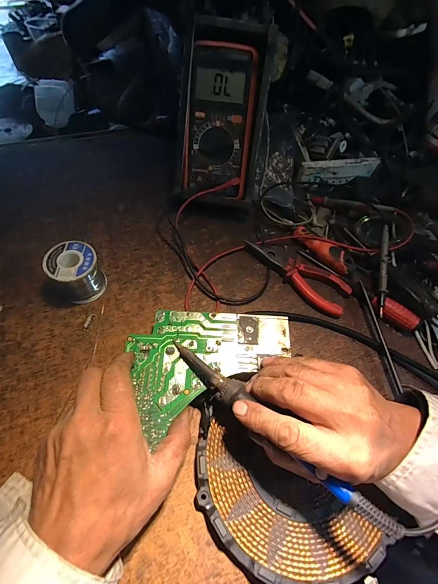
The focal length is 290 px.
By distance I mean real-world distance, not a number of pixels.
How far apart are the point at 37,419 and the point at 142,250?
0.22m

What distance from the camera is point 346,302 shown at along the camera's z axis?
37.4 cm

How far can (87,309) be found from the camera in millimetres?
337

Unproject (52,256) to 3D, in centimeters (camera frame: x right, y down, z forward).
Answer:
(-17.5, -3.8, 31.0)

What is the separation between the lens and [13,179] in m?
0.42

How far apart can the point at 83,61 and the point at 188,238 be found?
1715 mm

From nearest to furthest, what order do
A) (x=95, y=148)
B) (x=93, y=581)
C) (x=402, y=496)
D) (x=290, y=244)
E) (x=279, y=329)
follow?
(x=93, y=581)
(x=402, y=496)
(x=279, y=329)
(x=290, y=244)
(x=95, y=148)

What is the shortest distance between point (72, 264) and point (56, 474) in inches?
7.62

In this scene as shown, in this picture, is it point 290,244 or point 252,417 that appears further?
point 290,244

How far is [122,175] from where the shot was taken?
1.475 feet

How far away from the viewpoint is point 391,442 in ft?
0.72

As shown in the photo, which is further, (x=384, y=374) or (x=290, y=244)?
(x=290, y=244)

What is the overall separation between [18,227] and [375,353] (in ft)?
1.55

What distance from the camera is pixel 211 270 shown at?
1.247 ft

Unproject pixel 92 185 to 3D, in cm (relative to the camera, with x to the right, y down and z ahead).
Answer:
(-18.7, -15.7, 43.5)

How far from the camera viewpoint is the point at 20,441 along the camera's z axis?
0.27 metres

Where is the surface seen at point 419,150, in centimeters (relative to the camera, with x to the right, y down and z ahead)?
(36.5, -25.8, 53.6)

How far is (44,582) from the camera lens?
168 mm

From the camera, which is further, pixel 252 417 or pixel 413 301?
pixel 413 301

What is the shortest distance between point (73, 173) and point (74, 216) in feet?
0.28

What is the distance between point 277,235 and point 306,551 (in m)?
0.35

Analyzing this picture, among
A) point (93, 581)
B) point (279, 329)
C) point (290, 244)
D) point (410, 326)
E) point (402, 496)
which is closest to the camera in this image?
point (93, 581)

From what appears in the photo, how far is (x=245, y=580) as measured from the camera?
0.762 ft
